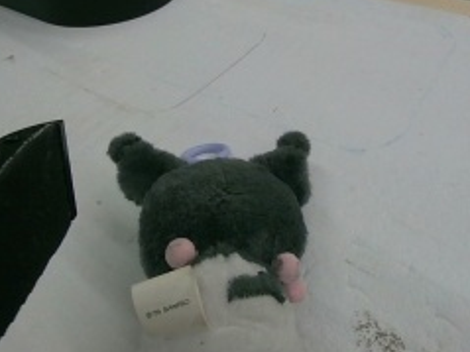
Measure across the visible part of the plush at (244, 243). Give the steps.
Physical size ~ 6.1 cm
Opposite edges: (138, 243), (305, 243)
Size in the image = 305 - 138 = 167 px
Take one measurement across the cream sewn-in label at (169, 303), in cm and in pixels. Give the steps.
Physical size ~ 1.8 cm
Opposite edges: (135, 312), (198, 296)
Size in the image = sqrt((198 - 135)**2 + (312 - 296)**2) = 65 px
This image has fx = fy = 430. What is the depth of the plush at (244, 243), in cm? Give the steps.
Depth = focal length * physical size / size in the image = 430 * 6.1 / 167 = 15.7 cm
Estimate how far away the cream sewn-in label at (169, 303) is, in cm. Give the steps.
Depth = focal length * physical size / size in the image = 430 * 1.8 / 65 = 11.9 cm
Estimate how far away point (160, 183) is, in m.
0.16
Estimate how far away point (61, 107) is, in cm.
28.7
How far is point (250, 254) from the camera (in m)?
0.14
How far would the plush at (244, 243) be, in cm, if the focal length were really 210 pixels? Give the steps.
Depth = focal length * physical size / size in the image = 210 * 6.1 / 167 = 7.7 cm
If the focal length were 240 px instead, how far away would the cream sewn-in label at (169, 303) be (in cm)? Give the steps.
Depth = focal length * physical size / size in the image = 240 * 1.8 / 65 = 6.6 cm
